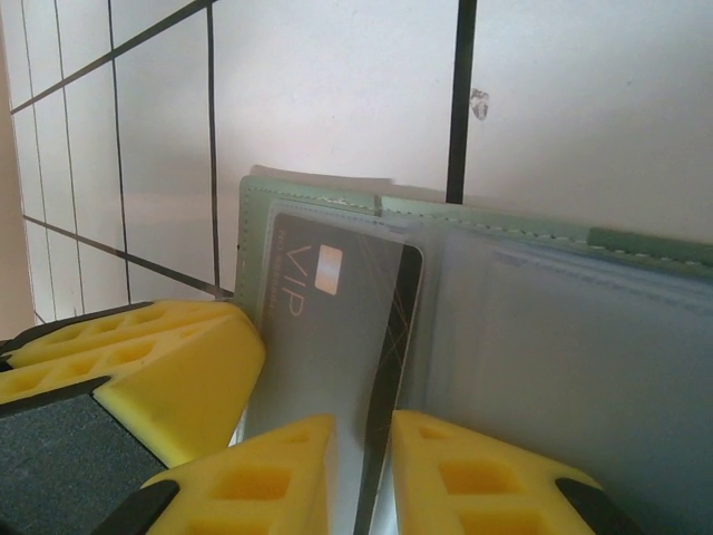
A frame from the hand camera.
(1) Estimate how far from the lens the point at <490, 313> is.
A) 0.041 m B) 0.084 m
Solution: B
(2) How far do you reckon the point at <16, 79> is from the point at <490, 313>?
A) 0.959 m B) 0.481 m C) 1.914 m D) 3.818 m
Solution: B
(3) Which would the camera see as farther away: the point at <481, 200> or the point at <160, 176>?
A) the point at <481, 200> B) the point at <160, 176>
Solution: B
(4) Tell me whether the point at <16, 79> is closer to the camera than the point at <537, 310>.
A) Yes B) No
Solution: B
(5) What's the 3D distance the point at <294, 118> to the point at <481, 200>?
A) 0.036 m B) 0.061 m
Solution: B
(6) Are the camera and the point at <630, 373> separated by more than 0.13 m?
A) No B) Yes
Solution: A
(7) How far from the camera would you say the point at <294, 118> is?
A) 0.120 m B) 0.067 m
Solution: A
